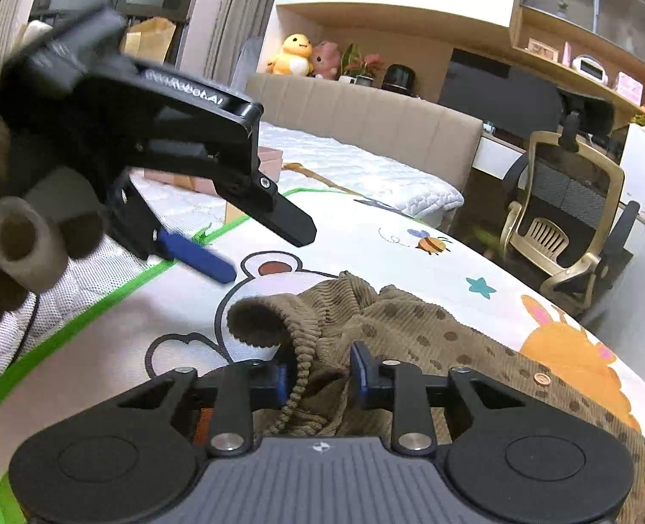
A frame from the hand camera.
Q1. Is the beige office chair near (561, 223) in excess of 200 centimetres from the lens? (Y/N)
A1. N

Q2. Quick sanity check: the spot at (123, 262) more than 54 centimetres out from the camera? (Y/N)
A2. N

Q3. What's the distance to the padded headboard near (360, 112) from the camera position?
A3. about 146.2 centimetres

Q4. Compare the spot at (320, 209) with the cartoon play mat near (360, 236): which one is closer to the camera?
A4. the cartoon play mat near (360, 236)

Q5. Depth of the spot at (466, 49) from the viewer?
A5. about 148.4 centimetres

Q6. For this image, determine the depth of the spot at (463, 310).
A6. about 33.0 centimetres

Q7. Say the depth of the spot at (436, 132).
A7. about 128.9 centimetres

Q8. Need depth of the spot at (344, 25) from the camera.
A8. about 183.0 centimetres

